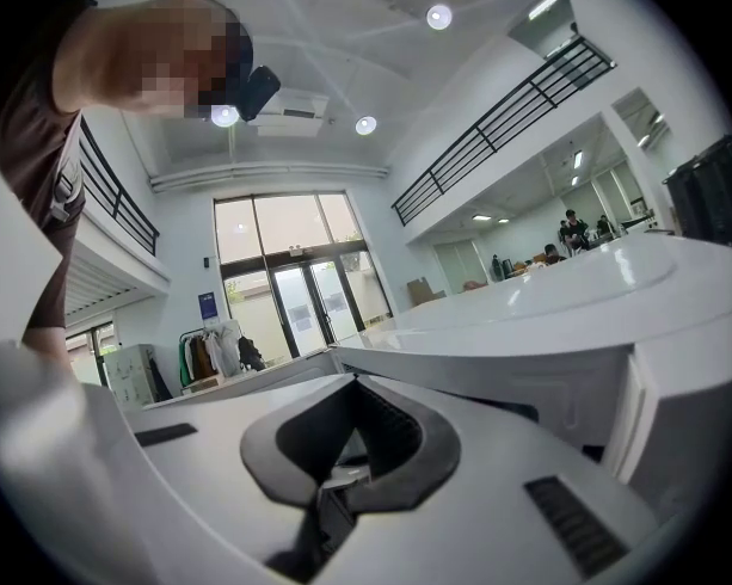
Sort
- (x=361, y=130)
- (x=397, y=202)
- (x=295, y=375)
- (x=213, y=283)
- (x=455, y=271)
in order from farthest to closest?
(x=455, y=271) > (x=397, y=202) > (x=361, y=130) > (x=213, y=283) > (x=295, y=375)

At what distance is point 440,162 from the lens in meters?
3.598

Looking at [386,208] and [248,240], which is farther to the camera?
[386,208]

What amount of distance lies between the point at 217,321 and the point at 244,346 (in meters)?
0.700

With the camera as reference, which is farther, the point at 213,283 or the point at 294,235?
the point at 294,235

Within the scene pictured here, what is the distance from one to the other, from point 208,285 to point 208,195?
7.273ft

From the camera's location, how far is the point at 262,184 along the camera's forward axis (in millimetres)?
3625

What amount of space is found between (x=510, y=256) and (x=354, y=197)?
20.727ft

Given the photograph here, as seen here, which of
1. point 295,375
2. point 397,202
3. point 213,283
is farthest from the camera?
point 397,202

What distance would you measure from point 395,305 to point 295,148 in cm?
499.8

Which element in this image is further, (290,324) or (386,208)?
(386,208)

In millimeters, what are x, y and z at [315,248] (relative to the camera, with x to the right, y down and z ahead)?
(-1196, -1043, 4156)

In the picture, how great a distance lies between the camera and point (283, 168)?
358.9cm

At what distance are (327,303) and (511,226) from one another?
722.7 centimetres

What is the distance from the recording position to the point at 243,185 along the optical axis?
3.415m

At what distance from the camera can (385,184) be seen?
17.549 feet

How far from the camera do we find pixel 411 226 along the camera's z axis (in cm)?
492.2

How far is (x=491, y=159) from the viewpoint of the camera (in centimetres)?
262.7

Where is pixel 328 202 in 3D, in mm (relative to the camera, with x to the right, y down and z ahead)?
(-1030, -2533, 4697)

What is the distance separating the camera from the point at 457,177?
3.380 m

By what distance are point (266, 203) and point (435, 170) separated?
422.5 centimetres

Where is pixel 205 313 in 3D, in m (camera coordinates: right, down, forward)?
(-2.833, 0.377, 2.558)

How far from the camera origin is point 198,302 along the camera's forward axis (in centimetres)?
253.4
